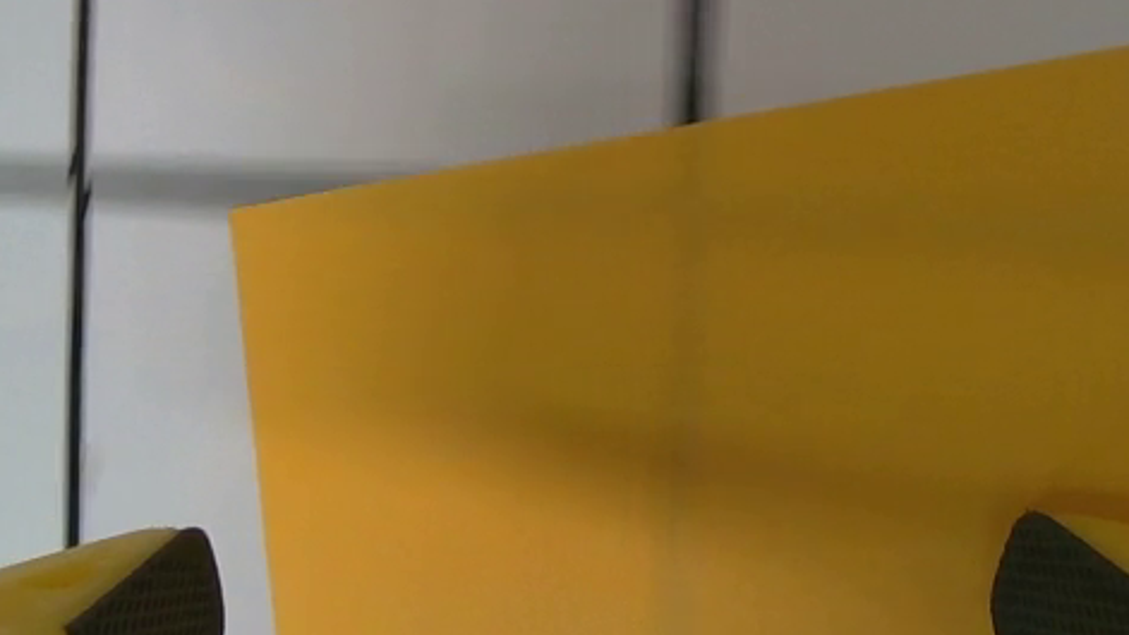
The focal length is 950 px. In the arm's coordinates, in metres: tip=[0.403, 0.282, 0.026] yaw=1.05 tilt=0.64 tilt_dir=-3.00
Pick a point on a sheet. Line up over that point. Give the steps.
Sheet: pixel (832, 406)
Spot straight below the gripper: (668, 530)
Gap right in the picture ~ 0.019 m
Gap up in the picture ~ 0.015 m
Picture right, in the arm's axes = (cos(yaw), sin(yaw)) = (cos(1.05), sin(1.05)) = (0.498, 0.867)
Picture up, in the arm's axes = (-sin(yaw), cos(yaw)) = (-0.867, 0.498)
Move = gap right * picture right + gap up * picture up = 0.019 * (0.498, 0.867) + 0.015 * (-0.867, 0.498) = (-0.004, 0.024) m
New position = tip + move = (0.403, 0.282) + (-0.004, 0.024) = (0.399, 0.306) m
Distance to move = sqrt((-0.004)**2 + 0.024**2) = 0.024 m
Already lined up (within 0.02 m)? 0.024 >= 0.02, so no
